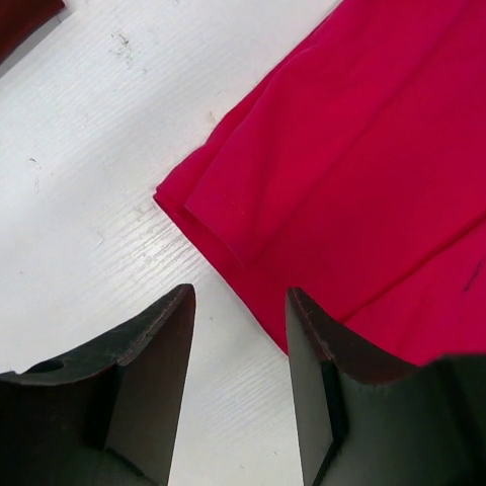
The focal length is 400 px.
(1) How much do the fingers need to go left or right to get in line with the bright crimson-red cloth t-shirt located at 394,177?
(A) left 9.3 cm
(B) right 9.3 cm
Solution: (B) right 9.3 cm
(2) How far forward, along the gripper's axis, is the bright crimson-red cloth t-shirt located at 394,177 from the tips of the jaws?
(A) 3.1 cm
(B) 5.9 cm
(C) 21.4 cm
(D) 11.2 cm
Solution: (D) 11.2 cm
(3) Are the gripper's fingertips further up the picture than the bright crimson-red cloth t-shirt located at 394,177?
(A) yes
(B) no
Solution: (B) no
